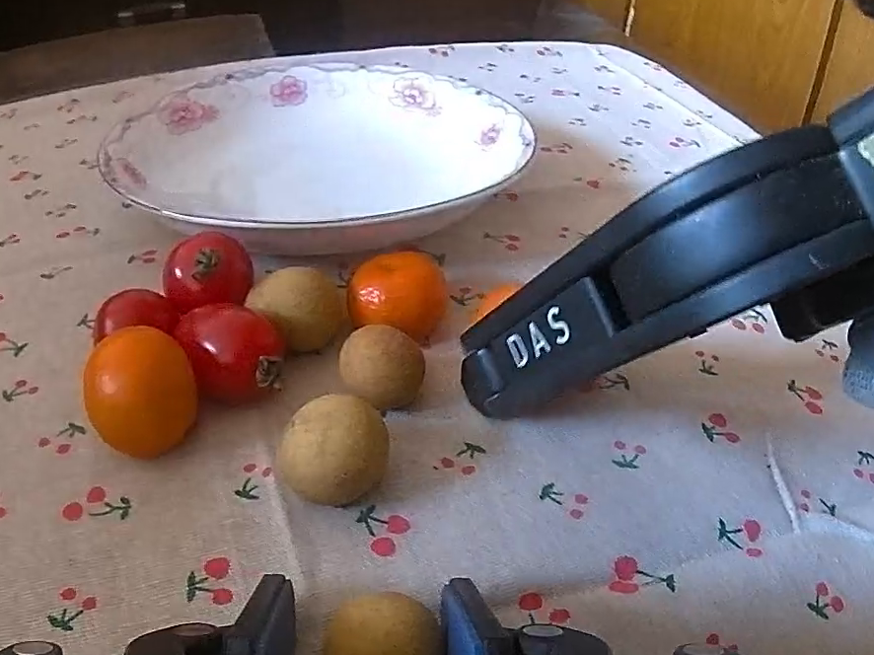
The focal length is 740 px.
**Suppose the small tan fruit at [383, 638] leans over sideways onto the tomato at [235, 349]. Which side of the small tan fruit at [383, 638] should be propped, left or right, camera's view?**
left

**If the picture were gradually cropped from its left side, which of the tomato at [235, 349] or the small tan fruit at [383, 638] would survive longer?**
the small tan fruit

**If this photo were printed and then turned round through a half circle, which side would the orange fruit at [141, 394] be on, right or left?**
right

